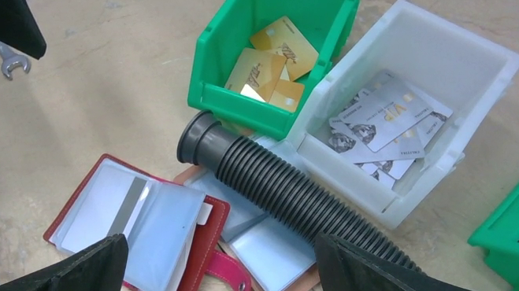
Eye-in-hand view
Judged from the camera's view, is the sentence 'the tan-orange credit card seen at (260, 64) is not on the gripper's left' false or true? true
After rotating the image 180 degrees, would the grey ribbed tube be shown lower than the tan-orange credit card seen at (260, 64)? no
In standard image coordinates, where y grows downward, which of the tan-orange credit card seen at (260, 64) or the grey ribbed tube has the larger y value? the grey ribbed tube
Is the tan-orange credit card seen at (260, 64) in the direction the gripper goes when it moves right in the camera image? yes
